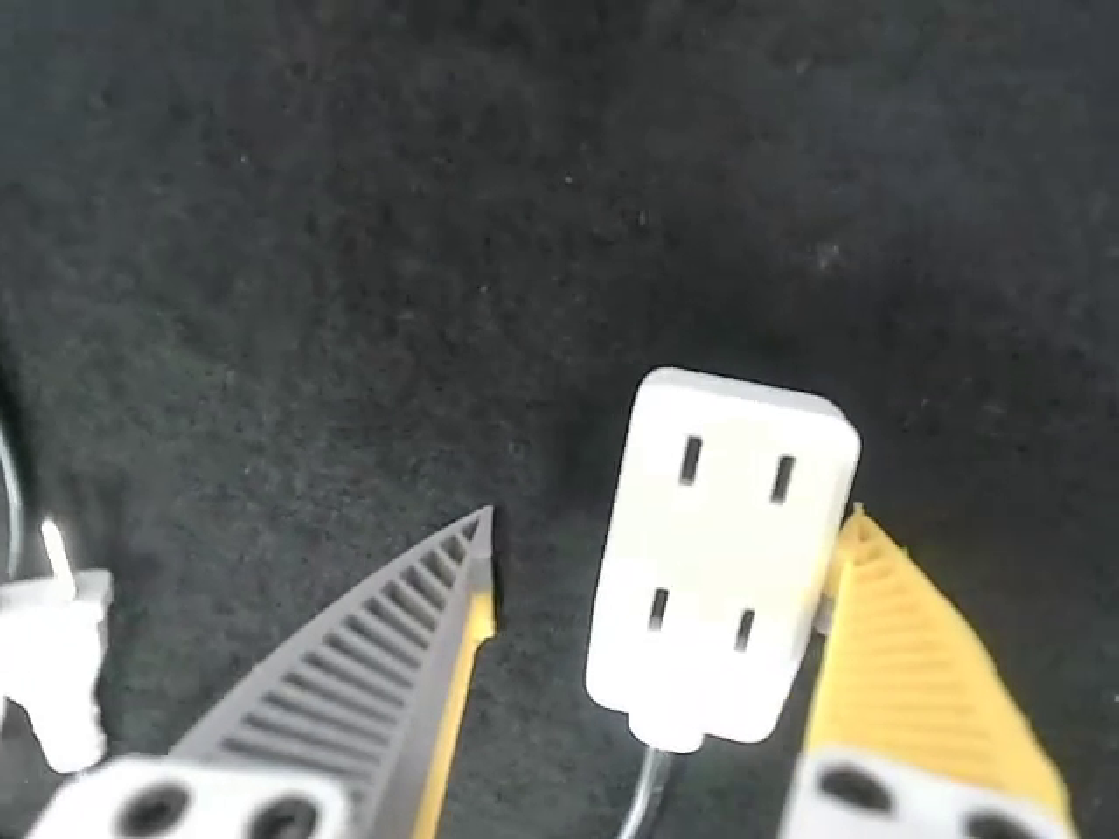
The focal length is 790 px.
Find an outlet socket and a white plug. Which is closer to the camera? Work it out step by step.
Outlet socket: at (728, 544), depth: about 11.4 cm
White plug: at (53, 672), depth: about 15.1 cm
Compare the depths: 11.4 < 15.1
Closer to the camera: outlet socket
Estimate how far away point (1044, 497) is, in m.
0.119
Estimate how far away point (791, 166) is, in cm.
11.7
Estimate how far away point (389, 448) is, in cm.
13.8
